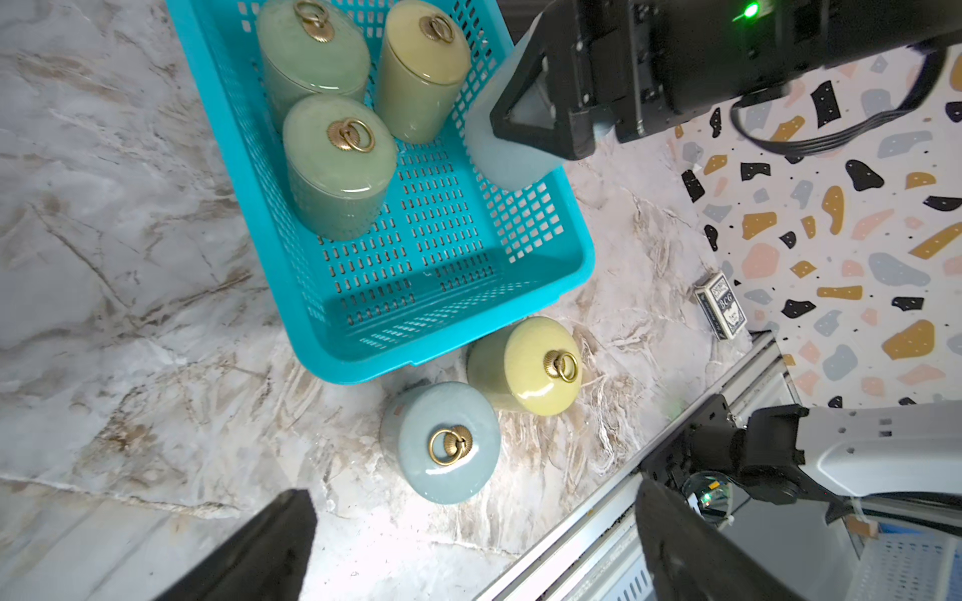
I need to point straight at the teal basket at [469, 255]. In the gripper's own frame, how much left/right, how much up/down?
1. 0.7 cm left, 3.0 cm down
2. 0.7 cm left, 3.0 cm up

1.

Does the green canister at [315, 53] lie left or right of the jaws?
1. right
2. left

2.

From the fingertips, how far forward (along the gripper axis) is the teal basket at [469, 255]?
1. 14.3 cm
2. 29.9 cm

2.

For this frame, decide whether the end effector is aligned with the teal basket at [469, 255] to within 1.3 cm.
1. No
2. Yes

1.

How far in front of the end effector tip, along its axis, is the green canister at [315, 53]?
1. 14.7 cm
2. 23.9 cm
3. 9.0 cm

2.

